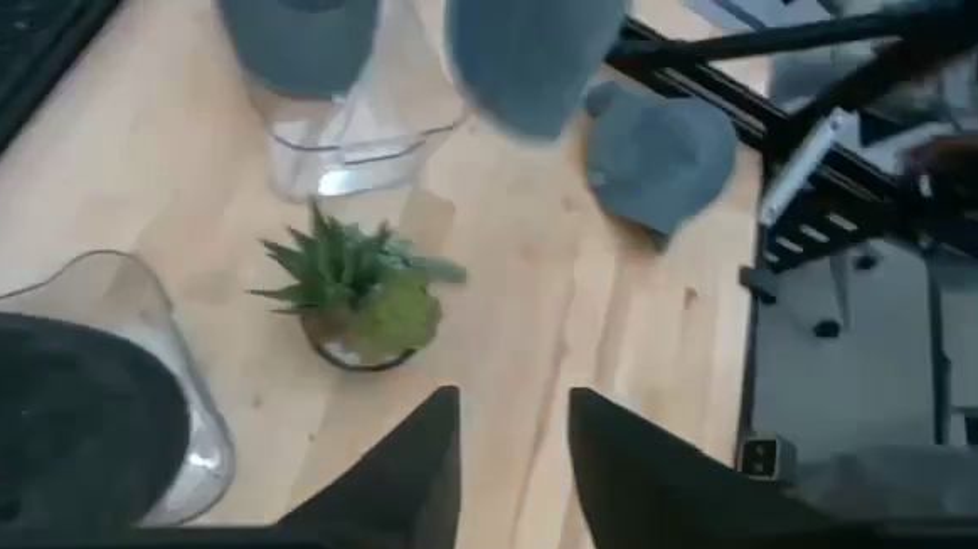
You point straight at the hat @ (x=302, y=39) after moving 13 cm left and 11 cm up.
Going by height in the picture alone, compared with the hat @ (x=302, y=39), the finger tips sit lower.
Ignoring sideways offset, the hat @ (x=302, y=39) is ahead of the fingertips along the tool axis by 38 cm.
